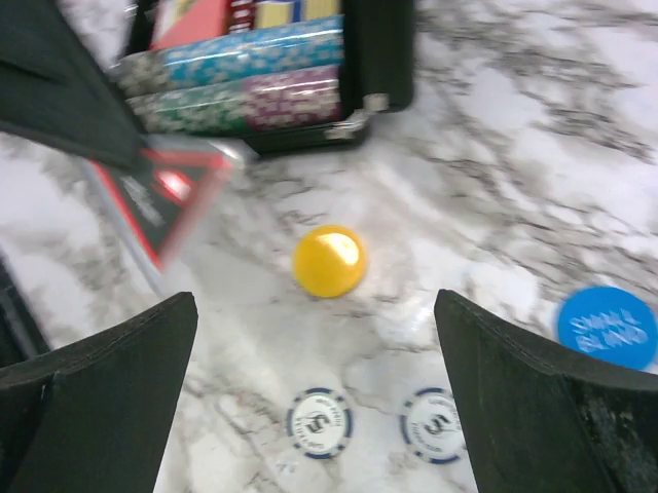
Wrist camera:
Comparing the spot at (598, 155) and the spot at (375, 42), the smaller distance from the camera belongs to the spot at (375, 42).
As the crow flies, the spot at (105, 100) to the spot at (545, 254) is 24.1 cm.
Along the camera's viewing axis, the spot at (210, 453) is 25.3 cm out.
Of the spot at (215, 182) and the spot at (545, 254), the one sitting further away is the spot at (545, 254).
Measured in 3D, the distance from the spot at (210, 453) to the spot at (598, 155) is 31.0 cm.
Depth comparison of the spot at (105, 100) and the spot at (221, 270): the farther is the spot at (221, 270).
